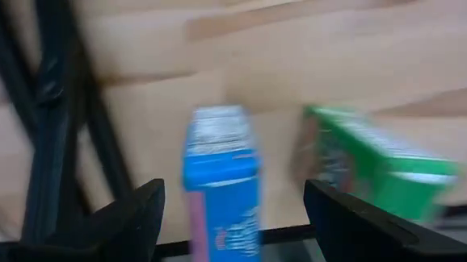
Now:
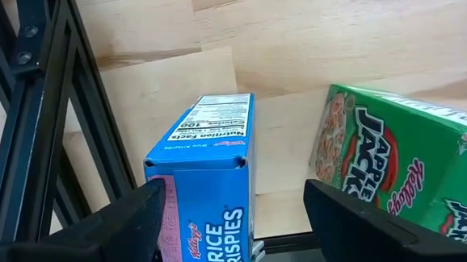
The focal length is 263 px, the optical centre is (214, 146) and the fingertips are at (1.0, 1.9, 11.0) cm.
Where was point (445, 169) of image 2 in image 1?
[380, 186]
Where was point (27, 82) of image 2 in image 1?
[50, 107]
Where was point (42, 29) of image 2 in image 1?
[61, 59]
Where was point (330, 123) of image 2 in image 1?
[303, 139]
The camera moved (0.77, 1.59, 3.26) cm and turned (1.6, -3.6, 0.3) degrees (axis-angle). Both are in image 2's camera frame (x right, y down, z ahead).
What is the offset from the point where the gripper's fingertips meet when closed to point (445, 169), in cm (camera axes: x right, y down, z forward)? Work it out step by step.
In image 1: (380, 186)
Lens distortion: small
Without the rotation = (380, 186) rotated by (-1.6, 3.6, -0.3) degrees = (405, 195)
Shift in x = 405 - 445 = -40 px
Pixels from centre = 405 - 214 = 191 px
Depth = (focal length · move right - pixels from centre · move ahead) / shift = (263 · 0.77 - 191 · 3.26) / (-40) = (202.51 - 622.66) / (-40) = -420.15 / (-40) = 10.5 cm
Right of the camera ≈ 9.4 cm
Down from the camera ≈ 0.9 cm
From the fingertips = (right, down, depth) - fingertips = (9.4, 0.9, 10.5) - (1.0, 1.9, 11.0) = (8.4, -1.0, -0.5) cm
Between the fingers? no
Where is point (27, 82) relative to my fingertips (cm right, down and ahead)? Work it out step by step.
In image 1: (50, 107)
Lens distortion: small
Without the rotation = (50, 107) rotated by (-1.6, 3.6, -0.3) degrees = (72, 117)
Shift in x = 72 - 27 = 45 px
Pixels from centre = 72 - 214 = -142 px
Depth = (focal length · move right - pixels from centre · move ahead) / shift = (263 · 0.77 - (-142) · 3.26) / 45 = (202.51 - (-462.92)) / 45 = 665.43 / 45 = 14.8 cm
Right of the camera ≈ -10.7 cm
Down from the camera ≈ -3.7 cm
From the fingertips = (right, down, depth) - fingertips = (-10.7, -3.7, 14.8) - (1.0, 1.9, 11.0) = (-11.7, -5.6, 3.8) cm
Between the fingers? no
